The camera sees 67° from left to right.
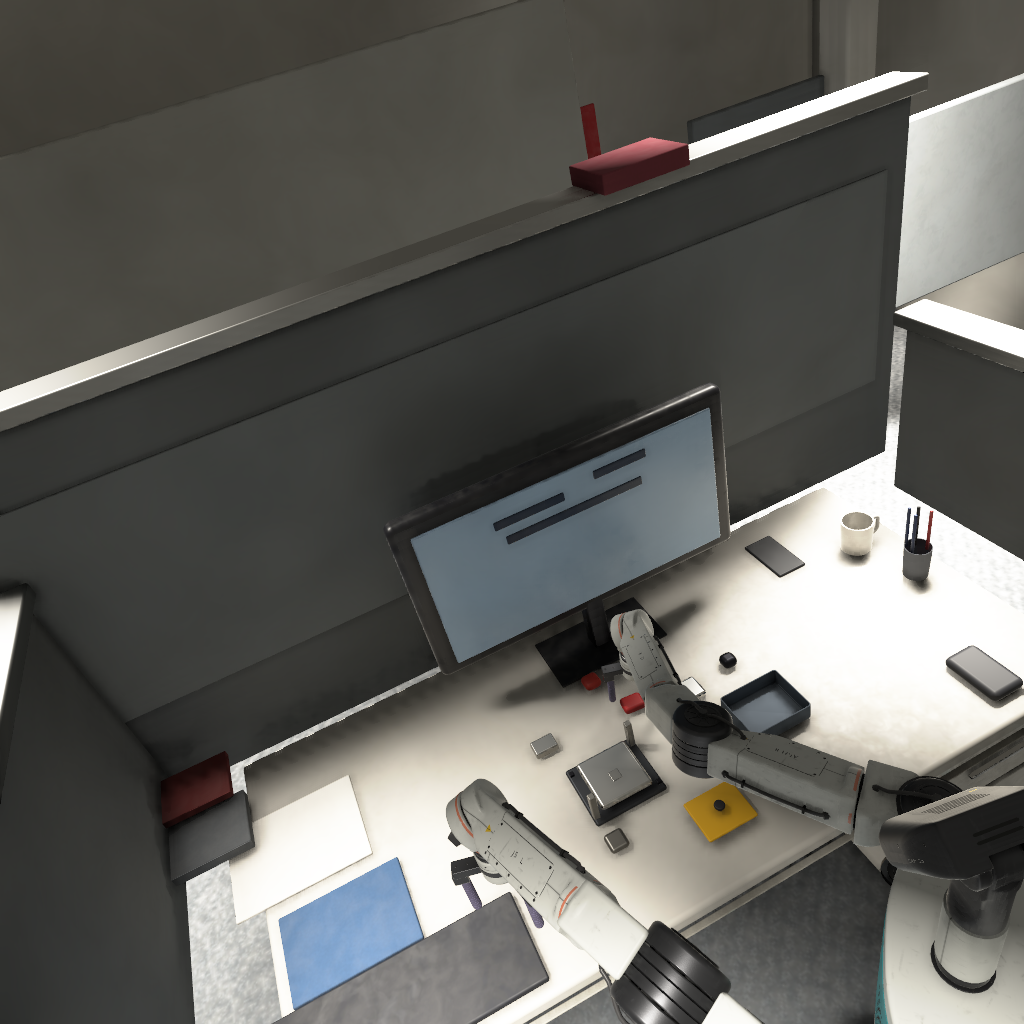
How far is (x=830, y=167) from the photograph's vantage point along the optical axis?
193.4 cm

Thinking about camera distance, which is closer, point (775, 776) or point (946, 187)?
point (775, 776)

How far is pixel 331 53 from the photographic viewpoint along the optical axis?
3591mm

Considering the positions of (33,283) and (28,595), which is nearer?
(28,595)

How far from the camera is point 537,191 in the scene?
3467 mm

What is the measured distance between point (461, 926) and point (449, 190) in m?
2.83

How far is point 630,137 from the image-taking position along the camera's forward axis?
4350 millimetres

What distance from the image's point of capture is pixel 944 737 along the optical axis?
1671 mm

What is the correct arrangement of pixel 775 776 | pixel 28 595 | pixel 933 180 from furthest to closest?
pixel 933 180
pixel 28 595
pixel 775 776

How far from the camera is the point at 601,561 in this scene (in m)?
1.93

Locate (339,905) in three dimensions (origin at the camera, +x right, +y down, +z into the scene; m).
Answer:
(-0.372, 0.848, 1.662)

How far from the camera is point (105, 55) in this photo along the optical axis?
3.27m

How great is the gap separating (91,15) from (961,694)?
397.5 cm

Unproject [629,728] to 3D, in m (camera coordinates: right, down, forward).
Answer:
(0.270, 0.498, 1.774)

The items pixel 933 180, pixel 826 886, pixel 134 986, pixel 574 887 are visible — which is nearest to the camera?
pixel 574 887

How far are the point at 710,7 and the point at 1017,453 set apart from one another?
11.250 ft

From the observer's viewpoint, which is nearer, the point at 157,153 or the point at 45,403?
the point at 45,403

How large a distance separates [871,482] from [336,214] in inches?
103.36

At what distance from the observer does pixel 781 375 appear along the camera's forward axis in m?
2.20

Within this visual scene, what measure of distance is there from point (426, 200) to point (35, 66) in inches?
66.78

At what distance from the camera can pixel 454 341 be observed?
1.75m

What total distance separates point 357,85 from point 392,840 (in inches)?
106.91

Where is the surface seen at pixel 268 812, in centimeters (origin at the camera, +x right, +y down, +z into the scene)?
(-60.3, 74.4, 191.0)
